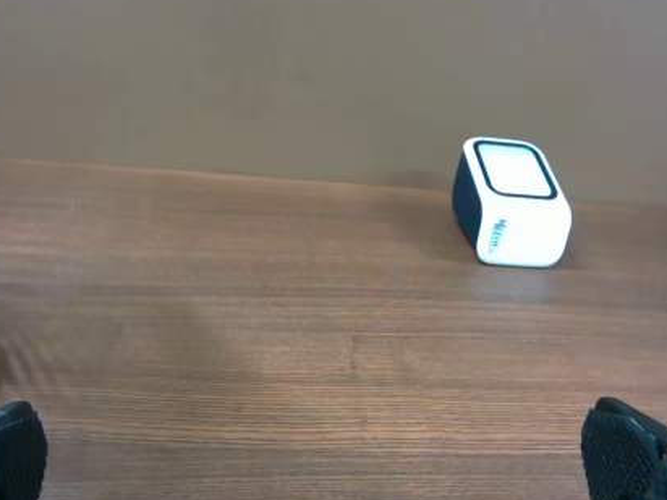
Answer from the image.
The spot at column 335, row 397 has a depth from the camera of 33.7 cm.
From where the picture was taken, the spot at column 104, row 175 is about 56.5 cm away.
The segment joining the spot at column 638, row 427 and the spot at column 104, row 175 has a length of 57.8 cm.
The range from the camera to the spot at column 575, row 96 is 60.6 cm.
The distance between the camera and the spot at column 638, row 427 comes out to 8.2 cm.
As the crow flies, the spot at column 335, row 397 to the spot at column 441, row 101 is 38.5 cm.
